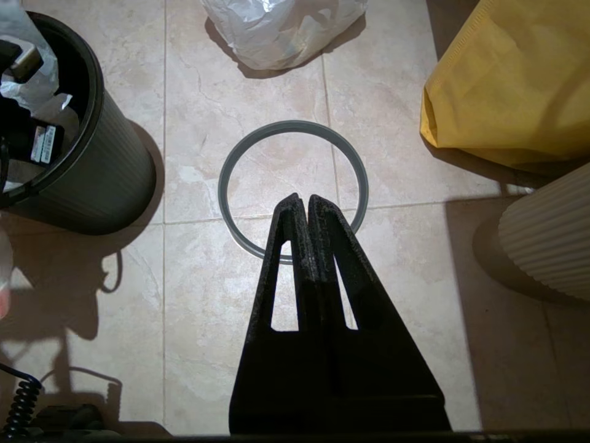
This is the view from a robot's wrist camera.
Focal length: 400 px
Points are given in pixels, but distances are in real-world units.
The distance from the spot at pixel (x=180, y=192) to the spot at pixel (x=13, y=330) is 36.1 centimeters.
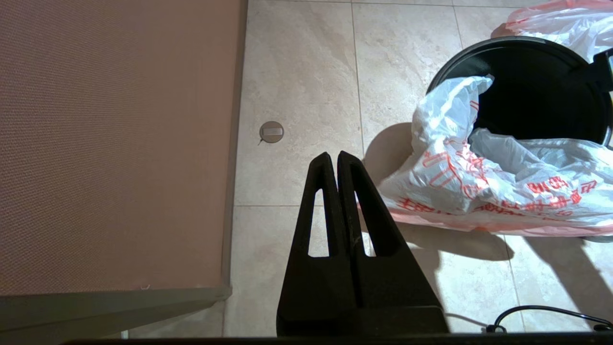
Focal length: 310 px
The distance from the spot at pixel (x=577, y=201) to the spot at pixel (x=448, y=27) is 73.5 centimeters.
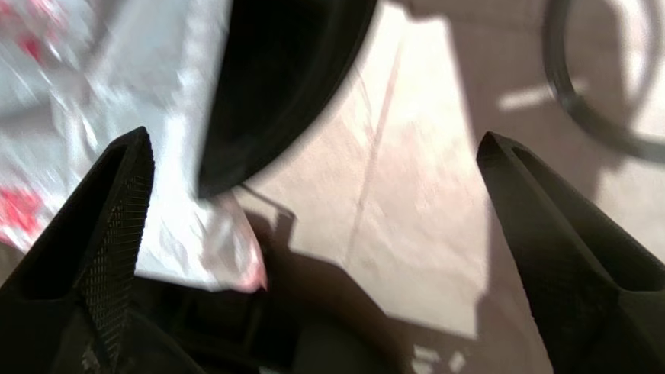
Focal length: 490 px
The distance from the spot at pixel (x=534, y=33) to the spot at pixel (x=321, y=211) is 27.7 centimeters.
